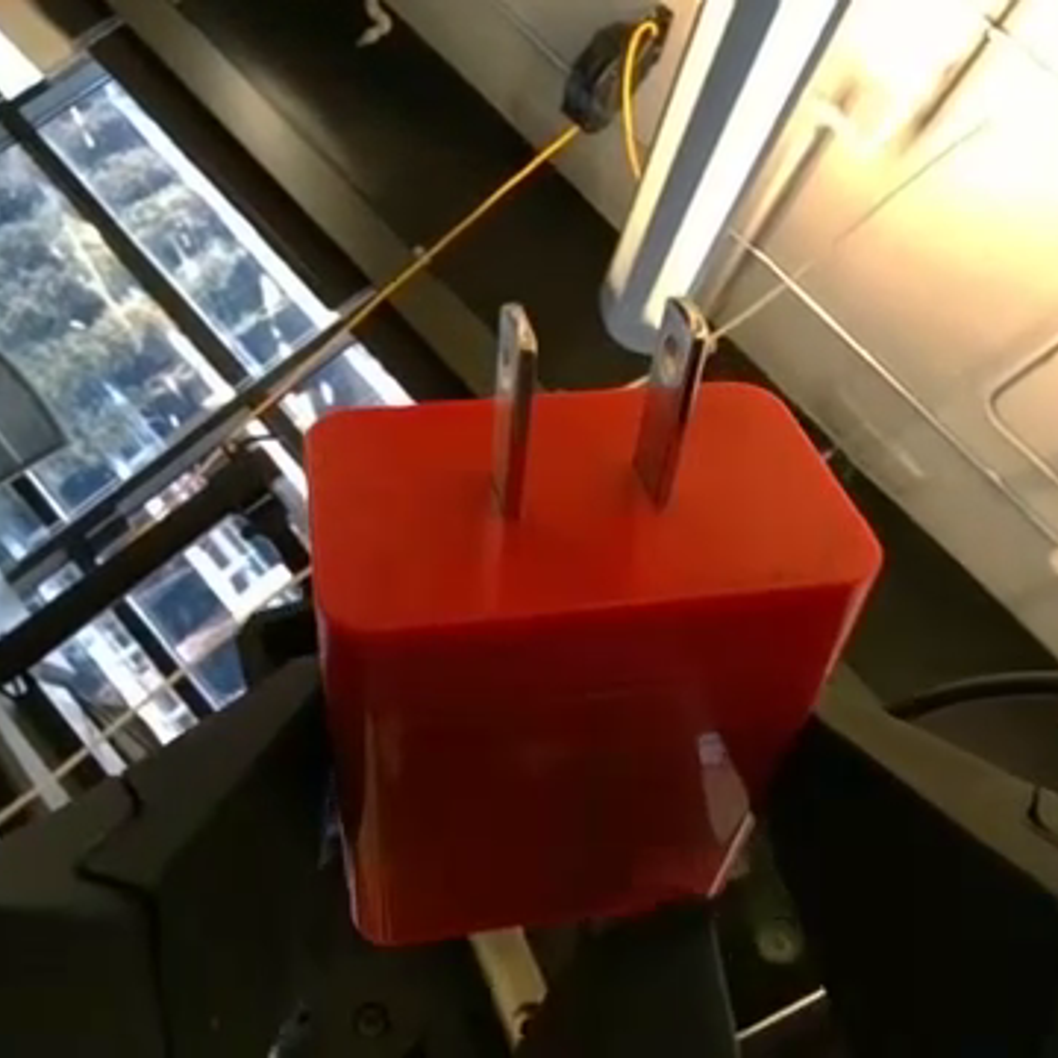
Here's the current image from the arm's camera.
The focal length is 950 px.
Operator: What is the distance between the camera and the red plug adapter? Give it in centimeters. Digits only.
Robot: 7.7
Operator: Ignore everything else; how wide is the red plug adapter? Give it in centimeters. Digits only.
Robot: 4.5
